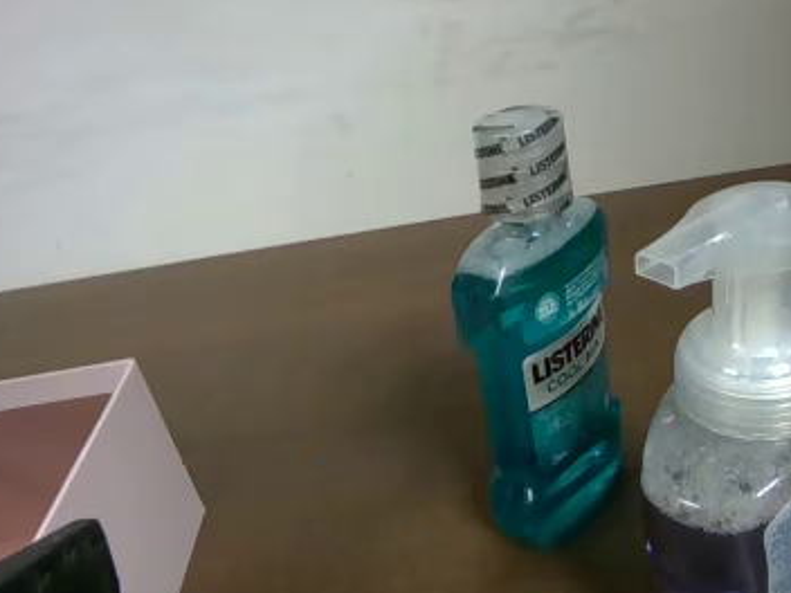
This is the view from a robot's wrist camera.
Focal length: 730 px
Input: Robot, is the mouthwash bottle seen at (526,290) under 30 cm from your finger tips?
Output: Yep
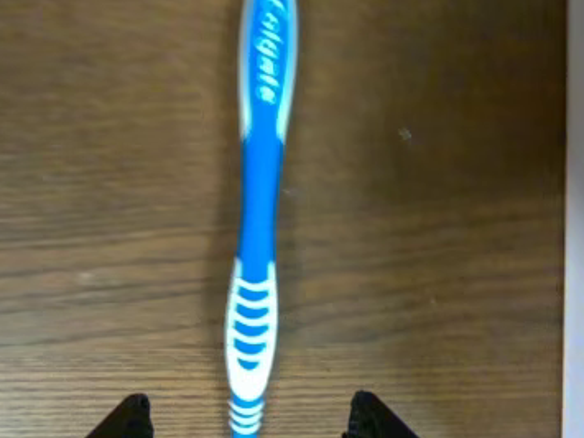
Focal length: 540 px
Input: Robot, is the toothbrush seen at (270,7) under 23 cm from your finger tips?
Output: Yep
